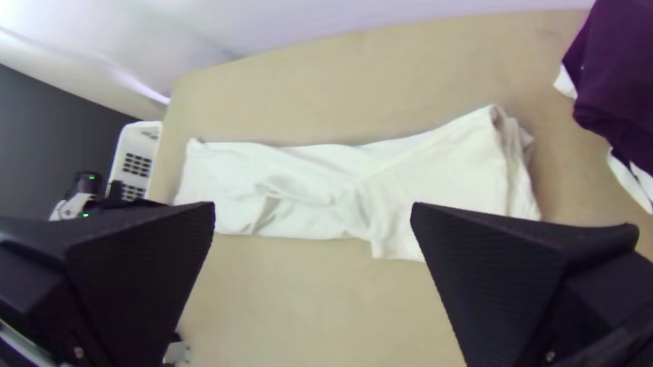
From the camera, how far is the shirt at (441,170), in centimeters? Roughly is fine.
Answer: around 35 centimeters
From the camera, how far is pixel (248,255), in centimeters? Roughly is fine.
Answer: around 51 centimeters
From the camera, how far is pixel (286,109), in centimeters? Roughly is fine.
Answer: around 51 centimeters
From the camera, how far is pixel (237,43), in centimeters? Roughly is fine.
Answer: around 69 centimeters
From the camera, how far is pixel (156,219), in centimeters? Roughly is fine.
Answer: around 7 centimeters
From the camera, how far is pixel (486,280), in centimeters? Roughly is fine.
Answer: around 7 centimeters
